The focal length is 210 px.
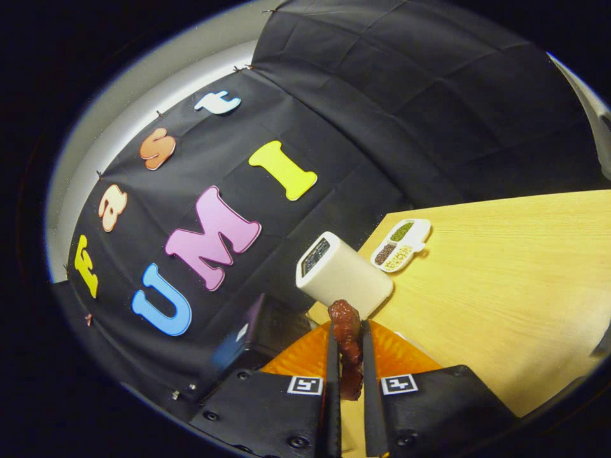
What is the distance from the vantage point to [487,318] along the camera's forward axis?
149mm

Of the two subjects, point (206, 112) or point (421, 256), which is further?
point (206, 112)

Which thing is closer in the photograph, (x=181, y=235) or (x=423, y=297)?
(x=423, y=297)

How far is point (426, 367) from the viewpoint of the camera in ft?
0.20

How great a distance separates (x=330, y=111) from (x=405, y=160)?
0.46 metres

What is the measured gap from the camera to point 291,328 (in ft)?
1.04

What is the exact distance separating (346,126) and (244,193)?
1.900 feet

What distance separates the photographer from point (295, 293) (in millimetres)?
771

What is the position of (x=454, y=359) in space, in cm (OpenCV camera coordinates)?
(15.9, 17.3, 14.4)

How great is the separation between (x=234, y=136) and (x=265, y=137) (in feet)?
0.51

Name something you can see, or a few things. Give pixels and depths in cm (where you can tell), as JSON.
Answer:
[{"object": "dark box-like appliance", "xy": [252, 334], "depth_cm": 23.7}, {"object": "light wooden counter", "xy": [526, 286]}]

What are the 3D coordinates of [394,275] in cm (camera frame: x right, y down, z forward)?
(18.5, 11.4, 40.1)

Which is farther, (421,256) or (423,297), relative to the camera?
(421,256)

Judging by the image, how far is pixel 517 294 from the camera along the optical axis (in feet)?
0.43

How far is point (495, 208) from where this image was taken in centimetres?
25.9

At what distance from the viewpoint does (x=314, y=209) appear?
2.748ft

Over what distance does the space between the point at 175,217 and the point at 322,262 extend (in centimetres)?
74.1

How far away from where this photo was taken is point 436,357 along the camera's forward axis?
0.555ft
